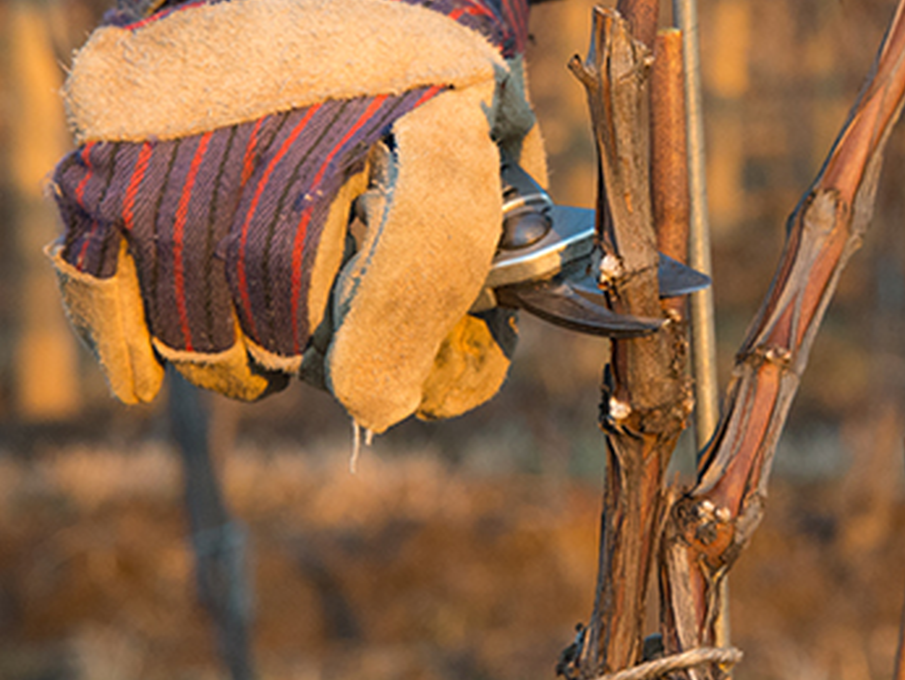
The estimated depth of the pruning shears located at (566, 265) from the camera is 0.536 m.
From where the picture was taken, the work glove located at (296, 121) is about 0.545 m away.
